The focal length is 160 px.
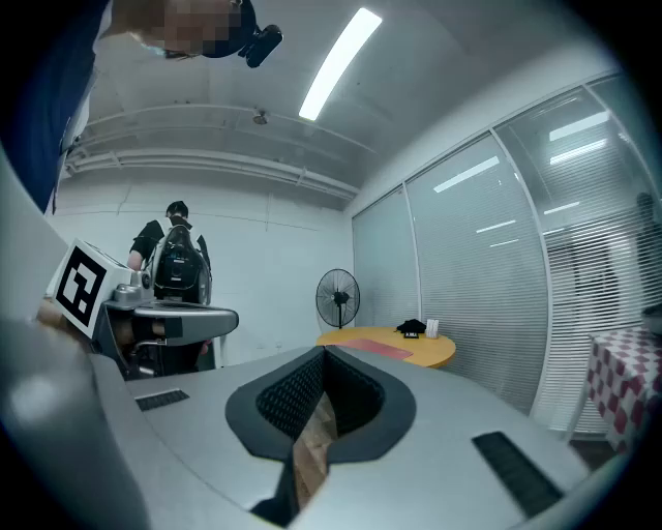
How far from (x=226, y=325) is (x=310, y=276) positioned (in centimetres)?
206.3

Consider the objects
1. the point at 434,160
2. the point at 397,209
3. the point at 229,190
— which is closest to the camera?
the point at 434,160

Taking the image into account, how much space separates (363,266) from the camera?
6.915 ft

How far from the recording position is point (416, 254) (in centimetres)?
139.8

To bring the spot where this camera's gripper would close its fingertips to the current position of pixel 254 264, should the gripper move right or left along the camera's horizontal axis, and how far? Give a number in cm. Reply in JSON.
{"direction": "left", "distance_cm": 95.5}

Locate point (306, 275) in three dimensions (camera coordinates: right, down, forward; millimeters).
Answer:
(-320, 88, 2180)

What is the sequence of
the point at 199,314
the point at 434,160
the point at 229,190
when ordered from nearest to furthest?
the point at 199,314 < the point at 434,160 < the point at 229,190

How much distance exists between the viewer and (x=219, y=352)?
1535 mm

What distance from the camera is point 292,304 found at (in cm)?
203.6

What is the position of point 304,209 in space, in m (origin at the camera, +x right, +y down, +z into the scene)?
(-0.388, -0.941, 2.342)

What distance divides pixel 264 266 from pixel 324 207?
4.492 feet

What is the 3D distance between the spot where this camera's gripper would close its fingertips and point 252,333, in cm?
205.3

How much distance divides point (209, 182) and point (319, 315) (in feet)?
8.173

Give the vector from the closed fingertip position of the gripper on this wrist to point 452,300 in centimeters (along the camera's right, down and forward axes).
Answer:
(99.3, 19.6, 94.5)

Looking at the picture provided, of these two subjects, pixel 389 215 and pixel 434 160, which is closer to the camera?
pixel 434 160

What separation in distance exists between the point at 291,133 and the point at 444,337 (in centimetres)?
303.1

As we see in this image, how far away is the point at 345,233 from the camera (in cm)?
250.2

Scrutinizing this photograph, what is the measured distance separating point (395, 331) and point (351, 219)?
1791mm

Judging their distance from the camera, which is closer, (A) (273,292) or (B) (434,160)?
(B) (434,160)

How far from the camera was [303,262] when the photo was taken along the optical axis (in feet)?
7.186

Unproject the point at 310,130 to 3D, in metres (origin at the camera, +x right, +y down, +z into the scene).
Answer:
(-0.275, -2.058, 1.864)

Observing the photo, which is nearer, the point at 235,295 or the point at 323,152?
the point at 235,295

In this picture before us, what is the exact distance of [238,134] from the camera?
1771 millimetres

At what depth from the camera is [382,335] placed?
1.102m

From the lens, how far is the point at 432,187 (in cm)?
122.6

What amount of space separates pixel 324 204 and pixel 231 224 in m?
1.477

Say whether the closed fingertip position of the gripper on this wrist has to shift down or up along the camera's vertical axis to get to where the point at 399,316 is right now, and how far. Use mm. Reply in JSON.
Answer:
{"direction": "down", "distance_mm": 435}
